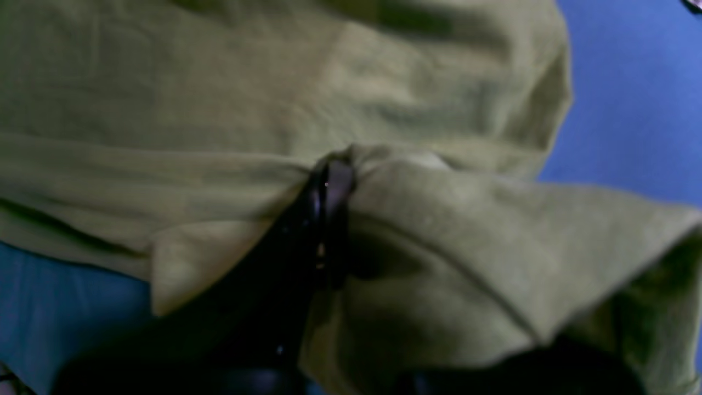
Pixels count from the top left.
1. If I'm looking through this camera, how far away is the point at x=684, y=195?
5.6 inches
2. At what distance from the camera does the point at x=622, y=122 appear?
6.1 inches
3. How far back from the lens is the point at x=645, y=116?
6.0 inches
4. How far is the point at x=665, y=192 from me, looking through this camera?
5.7 inches
5. Could you estimate how far the point at x=641, y=135 is from the camera?
6.0 inches
6. Tell me how far it is between the point at x=645, y=116 and the point at x=622, y=122.
0.5 inches
7. Tell me the distance between the camera and the point at x=684, y=26.
6.3 inches
